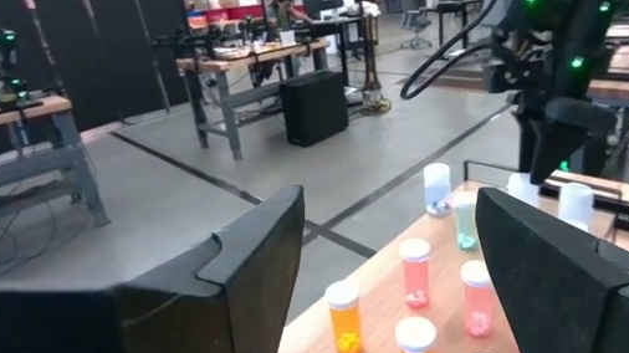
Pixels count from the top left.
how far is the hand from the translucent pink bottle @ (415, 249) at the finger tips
270 mm.
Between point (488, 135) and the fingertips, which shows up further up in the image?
Point (488, 135).
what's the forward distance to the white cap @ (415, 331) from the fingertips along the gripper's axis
117 mm.
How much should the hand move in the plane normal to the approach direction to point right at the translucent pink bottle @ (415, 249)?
Right by 38 mm / down by 165 mm.
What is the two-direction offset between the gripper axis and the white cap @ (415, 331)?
Right by 27 mm / down by 164 mm.
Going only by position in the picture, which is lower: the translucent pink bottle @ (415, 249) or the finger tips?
The translucent pink bottle @ (415, 249).
